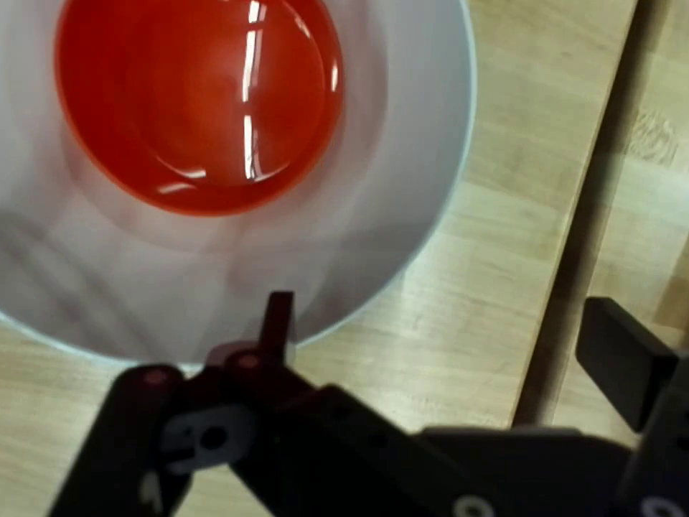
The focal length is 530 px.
Q1. what is distance between the surface at (607, 419) and the surface at (110, 340)
I need it in metres. Just the number.
A1. 0.247

Q2. Depth of the red measuring cup seen at (200, 108) from the viewer? I need it in metres. Just the number.
A2. 0.225

Q3. Of the surface at (110, 340) and the surface at (482, 377), is the latter farther from the camera? Return a boolean.
A3. True

Q4. The surface at (202, 235) or the surface at (514, 216): which one is nearer the camera?
A4. surface at (202, 235)

Q5. From the camera, how far is the surface at (397, 309)? I need it in metres. Just the number.
A5. 0.253

Q6. In terms of depth, which comes first from the camera: the surface at (102, 460) or the surface at (607, 419)?
A6. surface at (102, 460)

